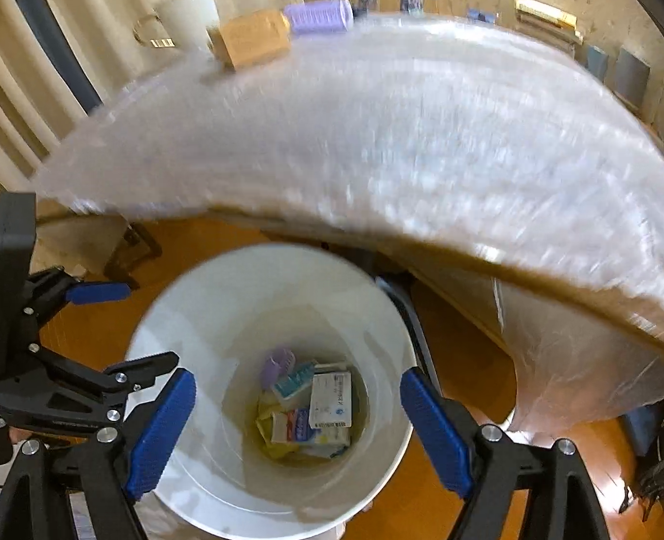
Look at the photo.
> Find out if point (137, 245) is farther than 590 mm from the camera
[A] Yes [B] No
A
> Is point (344, 84) set back farther from the camera than point (426, 504)?
[A] Yes [B] No
B
> From where this photo was taken, how far away is point (63, 215)?
[A] 72 mm [B] 154 mm [C] 33 mm [D] 331 mm
B
